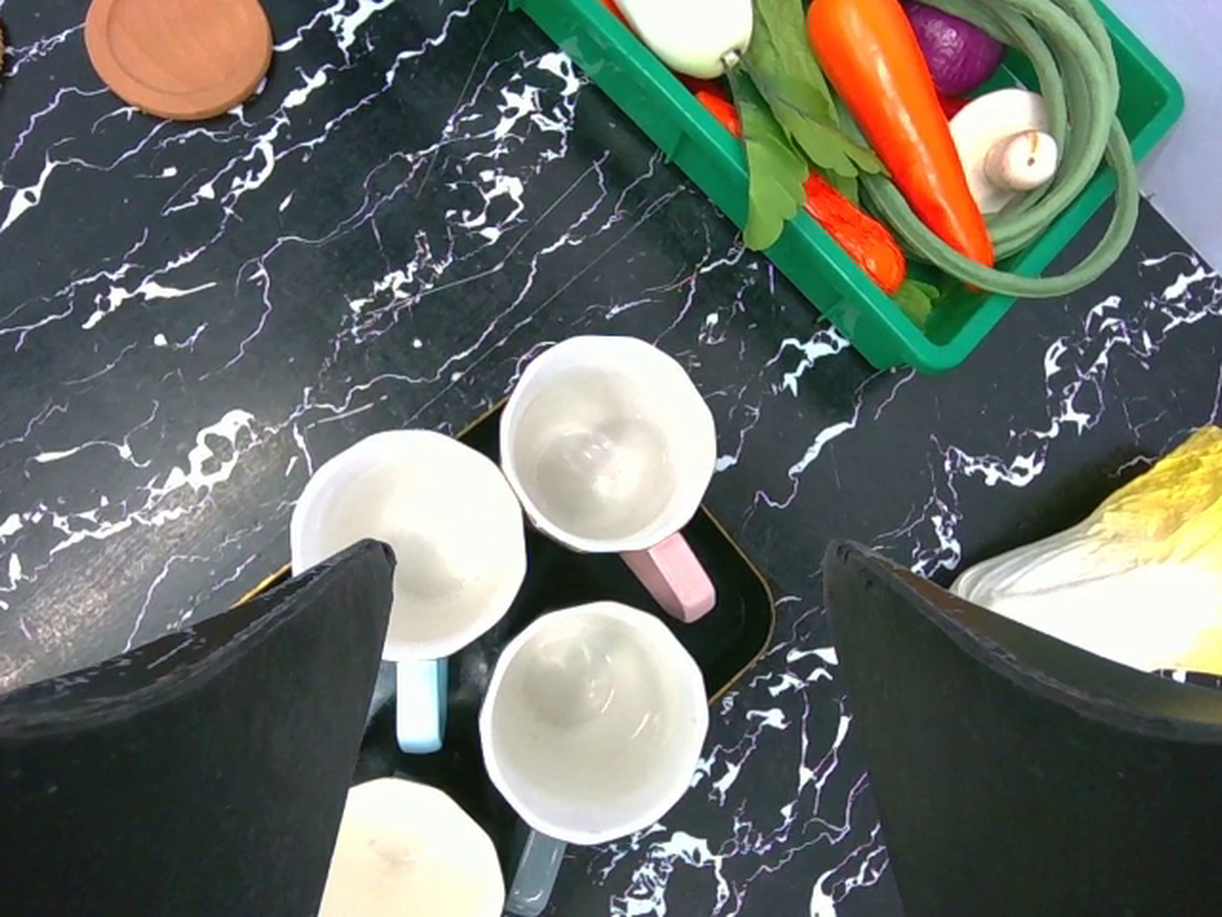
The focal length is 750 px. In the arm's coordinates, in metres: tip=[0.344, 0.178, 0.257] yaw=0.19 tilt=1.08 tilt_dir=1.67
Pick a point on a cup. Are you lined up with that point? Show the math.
Cup: at (608, 438)
Where the gripper would land if it went straight down: (538, 599)
Offset right in the image ≈ 0.021 m
Offset up in the image ≈ 0.061 m
Image right, in the arm's axes = (cos(yaw), sin(yaw)) = (cos(0.19), sin(0.19)) = (0.982, 0.189)
Image up, in the arm's axes = (-sin(yaw), cos(yaw)) = (-0.189, 0.982)
Move = offset right × image right + offset up × image up = 0.021 × (0.982, 0.189) + 0.061 × (-0.189, 0.982) = (0.009, 0.064) m
Target = tip + move = (0.344, 0.178) + (0.009, 0.064) = (0.353, 0.242) m
Distance to move = √(0.009² + 0.064²) = 0.065 m
Lined up (within 0.02 m)? 0.065 ≥ 0.02, so no
